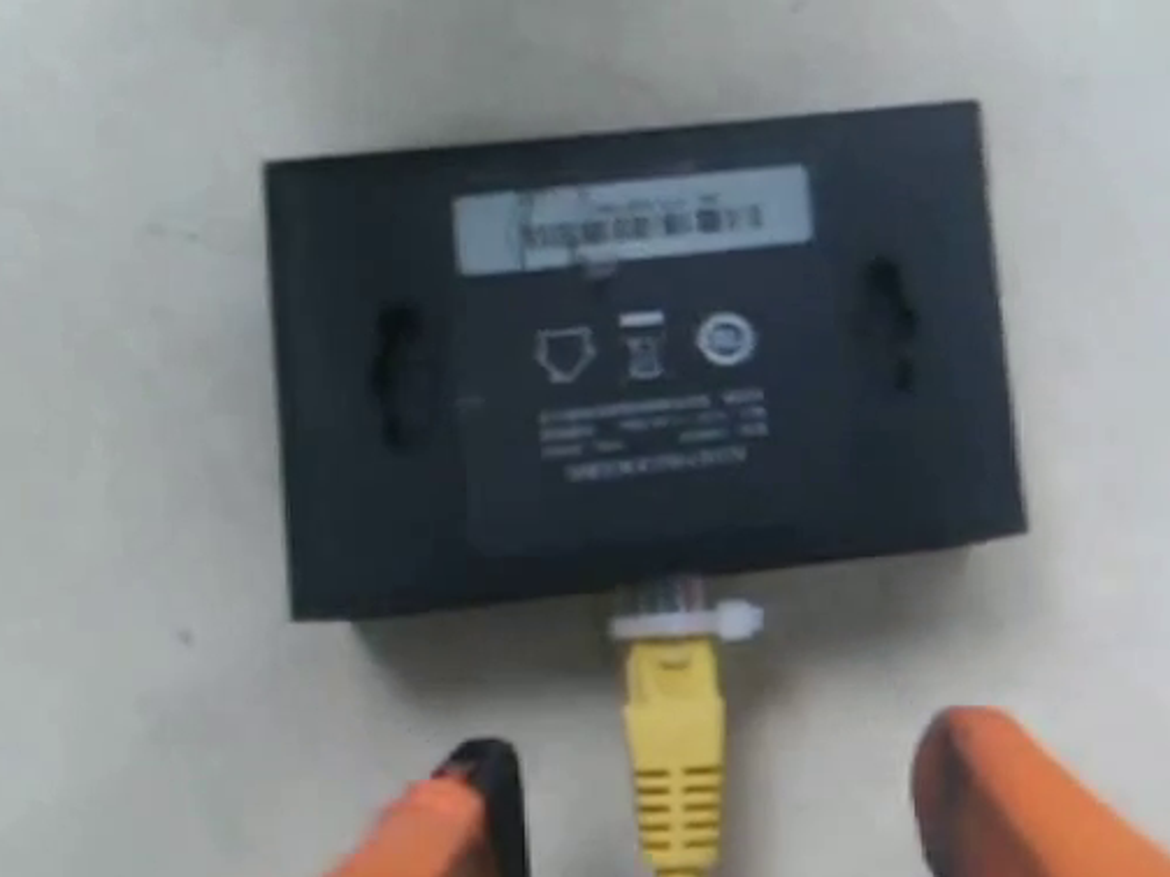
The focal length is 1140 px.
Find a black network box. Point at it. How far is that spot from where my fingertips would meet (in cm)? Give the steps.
Where the fingertips would meet: pixel (738, 834), depth ≈ 12.0 cm
Black network box: pixel (600, 360), depth ≈ 13.1 cm
Ahead = object depth - fingertip depth = 13.1 - 12.0 = 1.1 cm
Right of the fingertips ≈ -1.6 cm
Down from the fingertips ≈ -5.1 cm
Straight-line distance = √(ahead² + right² + down²) = √(1.1² + (-1.6)² + (-5.1)²) = 5.5 cm
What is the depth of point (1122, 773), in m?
0.152
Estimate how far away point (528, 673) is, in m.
0.150
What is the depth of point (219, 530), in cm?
15.1
